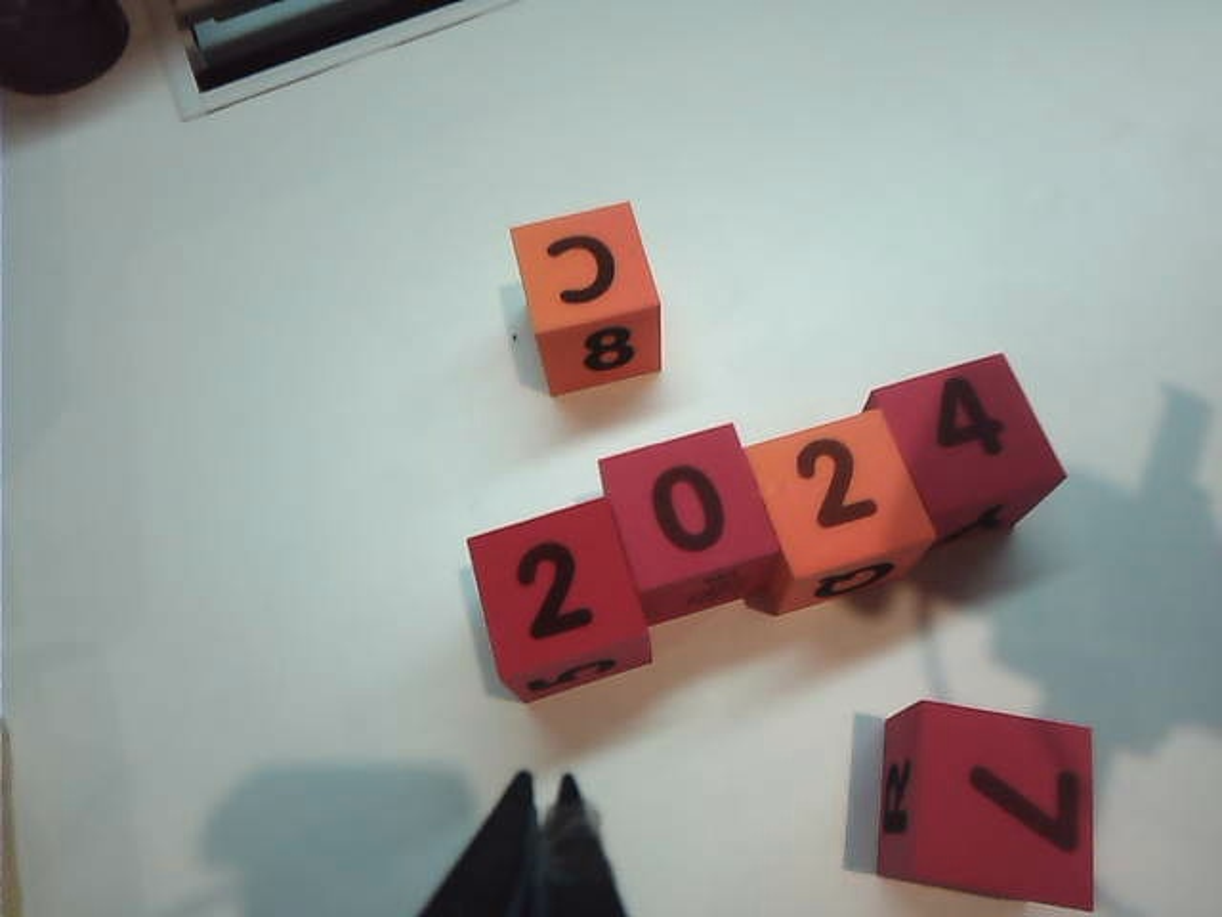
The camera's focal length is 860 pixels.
Sweeping the gripper from the image's right edge toward its left edge, which object does it meet first, the orange block at (592, 295) or the red block at (986, 791)? Answer: the red block
After a 90-degree clockwise rotation of the image, is the orange block at (592, 295) positioned below or above the red block at (986, 791)? Answer: above
Which of the red block at (986, 791) or the orange block at (592, 295) leaves more empty space between itself and the bottom of the image? Answer: the orange block
